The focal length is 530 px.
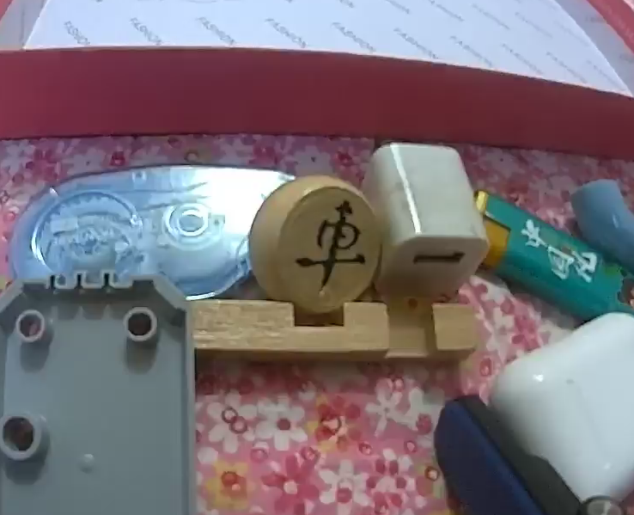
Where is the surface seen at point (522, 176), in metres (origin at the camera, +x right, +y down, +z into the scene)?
(0.070, -0.026, 0.167)

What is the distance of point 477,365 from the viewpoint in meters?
0.125

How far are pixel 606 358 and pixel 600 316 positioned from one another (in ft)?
0.089

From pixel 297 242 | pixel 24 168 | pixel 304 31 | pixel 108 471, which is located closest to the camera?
pixel 108 471

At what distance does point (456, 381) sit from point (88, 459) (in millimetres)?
84

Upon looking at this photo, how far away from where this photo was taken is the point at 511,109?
0.501ft

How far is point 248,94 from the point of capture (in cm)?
13.8

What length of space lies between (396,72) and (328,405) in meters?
0.087

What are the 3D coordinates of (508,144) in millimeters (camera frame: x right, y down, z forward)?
(65, -37, 167)

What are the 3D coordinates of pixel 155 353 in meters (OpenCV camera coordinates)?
(-0.032, 0.019, 0.099)

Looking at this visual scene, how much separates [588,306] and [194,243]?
0.108 m

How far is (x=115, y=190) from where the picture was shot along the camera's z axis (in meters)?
0.121

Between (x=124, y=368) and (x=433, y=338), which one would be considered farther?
(x=433, y=338)

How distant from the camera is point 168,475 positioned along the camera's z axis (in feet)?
0.295

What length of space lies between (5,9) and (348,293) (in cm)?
14.9

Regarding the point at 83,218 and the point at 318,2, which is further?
the point at 318,2

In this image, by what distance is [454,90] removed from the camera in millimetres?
144

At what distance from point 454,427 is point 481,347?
30 mm

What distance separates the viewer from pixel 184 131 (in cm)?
14.7

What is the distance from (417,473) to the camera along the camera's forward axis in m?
0.106

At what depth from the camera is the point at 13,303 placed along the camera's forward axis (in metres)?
0.095

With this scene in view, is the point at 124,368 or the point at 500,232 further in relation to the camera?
the point at 500,232

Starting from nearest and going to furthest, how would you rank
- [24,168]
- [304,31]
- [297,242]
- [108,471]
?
[108,471] < [297,242] < [24,168] < [304,31]
